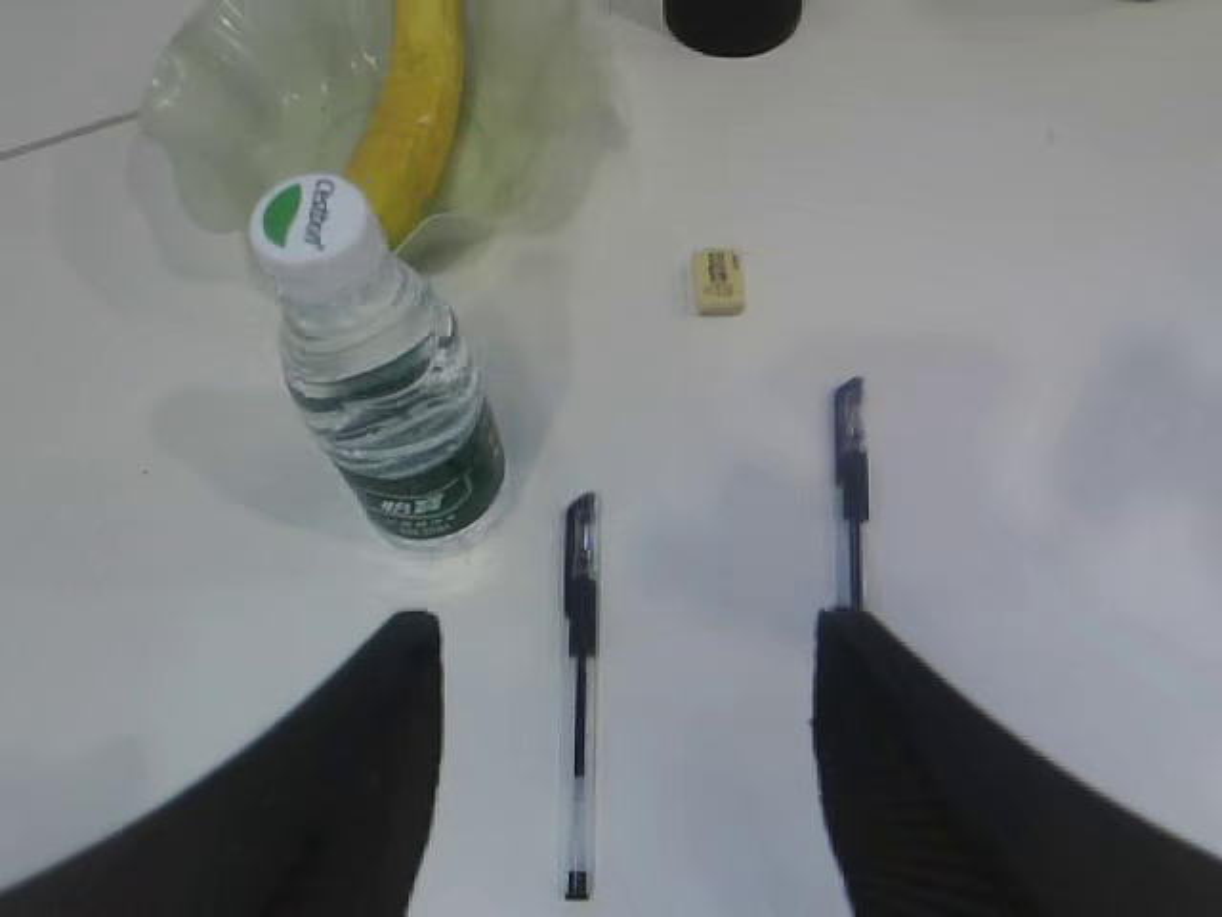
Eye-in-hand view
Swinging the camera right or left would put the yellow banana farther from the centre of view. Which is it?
right

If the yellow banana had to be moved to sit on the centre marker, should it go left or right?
right

